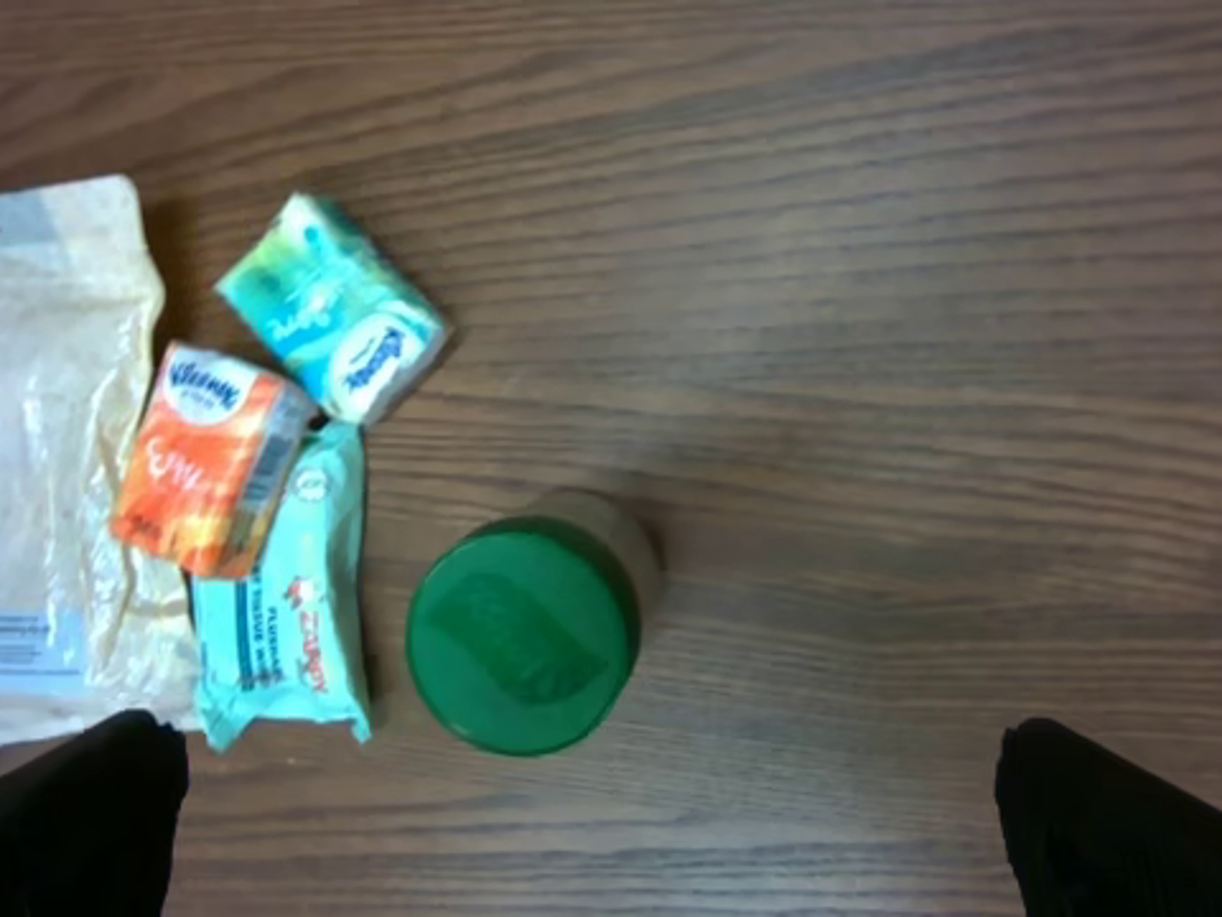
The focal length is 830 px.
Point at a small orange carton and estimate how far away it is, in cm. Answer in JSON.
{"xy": [225, 419], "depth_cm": 28.7}
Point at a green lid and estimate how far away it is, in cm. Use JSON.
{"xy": [520, 632], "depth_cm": 22.8}
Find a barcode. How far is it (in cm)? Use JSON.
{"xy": [276, 447], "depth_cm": 29.5}
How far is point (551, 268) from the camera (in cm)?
30.8
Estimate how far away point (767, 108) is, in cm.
29.0
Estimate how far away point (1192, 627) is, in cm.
27.7
